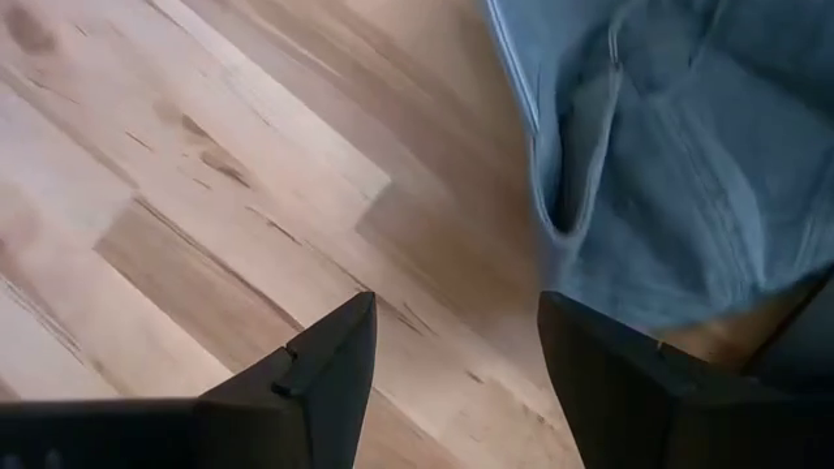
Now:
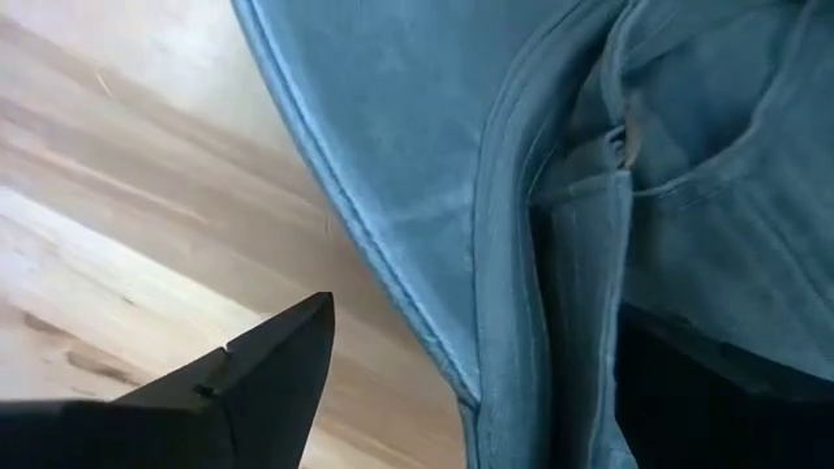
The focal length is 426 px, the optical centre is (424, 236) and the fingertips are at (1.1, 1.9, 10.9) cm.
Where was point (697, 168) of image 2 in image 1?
[642, 100]
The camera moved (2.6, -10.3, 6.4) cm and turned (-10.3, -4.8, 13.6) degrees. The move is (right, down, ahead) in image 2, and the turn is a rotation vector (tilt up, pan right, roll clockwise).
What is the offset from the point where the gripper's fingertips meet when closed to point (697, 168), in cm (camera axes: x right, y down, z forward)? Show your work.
Same point in image 1: (642, 100)
Lens distortion: small
Without the rotation = (642, 100) rotated by (10.3, 4.8, -13.6) degrees = (658, -60)
Parallax in y = -60 - 168 = -228 px
Pixels from centre = -60 - 236 = -296 px
Depth = (focal length * move down - pixels from centre * move ahead) / parallax = (426 * (-10.3) - (-296) * 6.4) / (-228) = (-4387.8 - (-1894.4)) / (-228) = -2493.4 / (-228) = 10.9 cm
Right of the camera = (x - centre x) * depth / focal length = (697 - 424) * 10.9 / 426 = 7.0 cm
Down from the camera = (y - centre y) * depth / focal length = (168 - 236) * 10.9 / 426 = -1.7 cm
From the fingertips = (right, down, depth) - fingertips = (7.0, -1.7, 10.9) - (1.1, 1.9, 10.9) = (5.9, -3.6, 0.0) cm
Between the fingers? no
